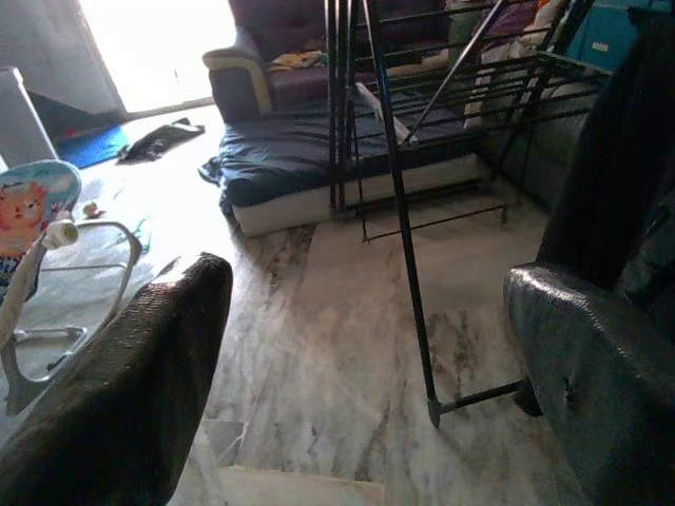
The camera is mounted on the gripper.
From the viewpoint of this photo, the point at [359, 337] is 104.6 centimeters away.
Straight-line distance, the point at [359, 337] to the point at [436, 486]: 37.6 centimeters.
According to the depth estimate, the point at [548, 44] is 103.1 centimeters from the camera.
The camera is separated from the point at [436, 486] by 76.3 centimeters.
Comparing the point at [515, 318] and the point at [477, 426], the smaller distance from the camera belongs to the point at [515, 318].
